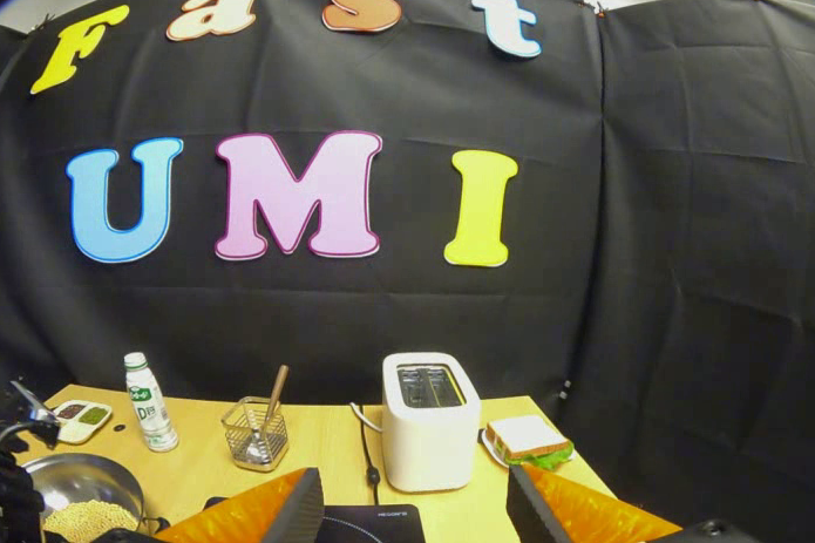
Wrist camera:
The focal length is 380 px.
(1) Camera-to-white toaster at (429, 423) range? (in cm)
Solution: 45.7
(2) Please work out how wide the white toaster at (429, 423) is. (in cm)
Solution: 12.5
